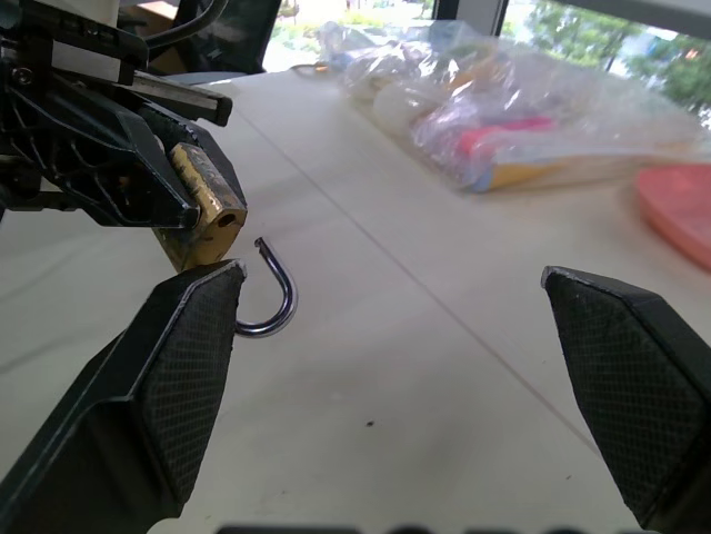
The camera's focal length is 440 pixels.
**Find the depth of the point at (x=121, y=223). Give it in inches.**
around 4.2 inches

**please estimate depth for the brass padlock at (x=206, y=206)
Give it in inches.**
around 4.0 inches

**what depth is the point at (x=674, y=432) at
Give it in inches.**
around 2.4 inches

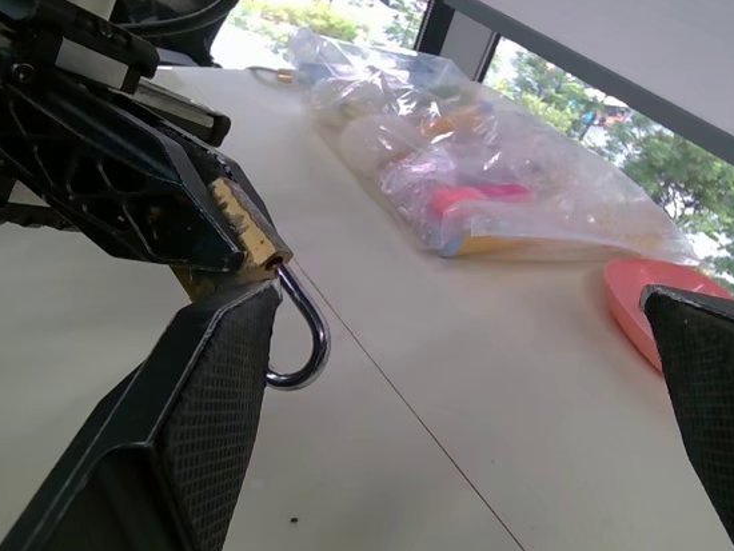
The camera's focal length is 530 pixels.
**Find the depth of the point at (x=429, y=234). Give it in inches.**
around 16.8 inches

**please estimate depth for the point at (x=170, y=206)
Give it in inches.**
around 4.1 inches

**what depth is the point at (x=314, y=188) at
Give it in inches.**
around 19.1 inches

